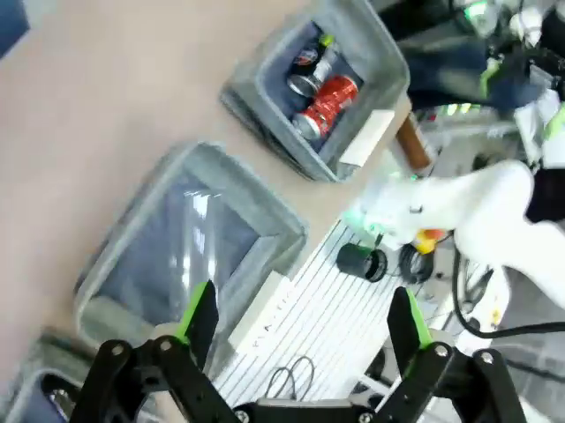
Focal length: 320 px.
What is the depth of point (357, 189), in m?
0.610
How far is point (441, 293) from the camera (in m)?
0.905
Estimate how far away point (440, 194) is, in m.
0.618
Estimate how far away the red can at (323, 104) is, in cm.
53.3
